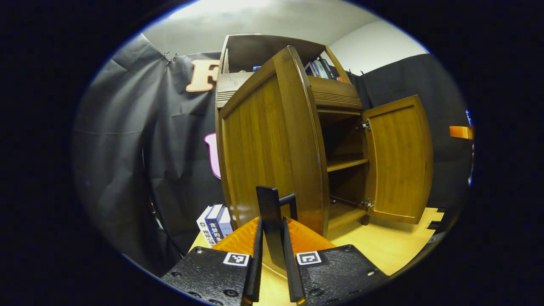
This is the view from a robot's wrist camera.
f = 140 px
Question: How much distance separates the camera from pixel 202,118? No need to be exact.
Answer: 0.66 m.

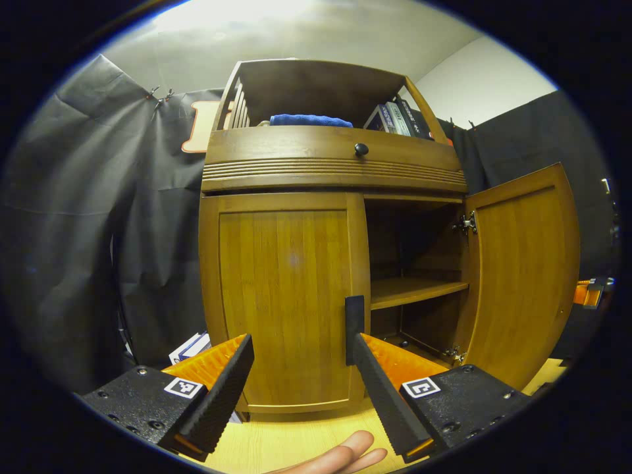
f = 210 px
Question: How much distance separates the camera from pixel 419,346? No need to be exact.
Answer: 0.56 m.

